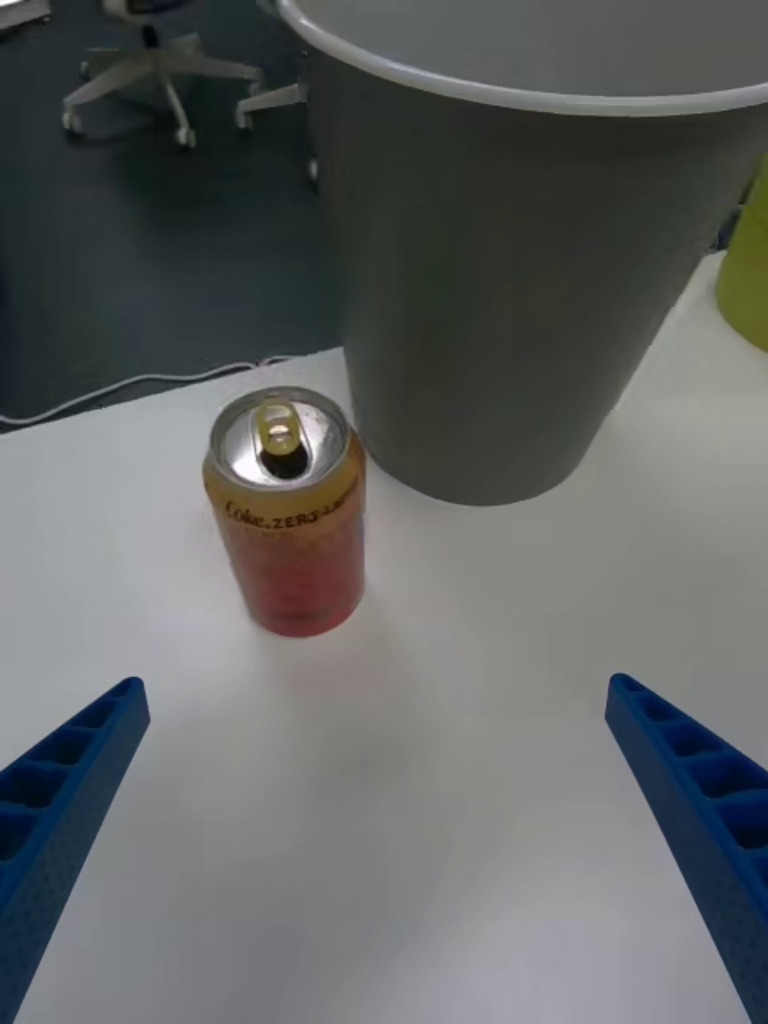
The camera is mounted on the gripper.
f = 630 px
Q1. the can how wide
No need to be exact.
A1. 6 cm.

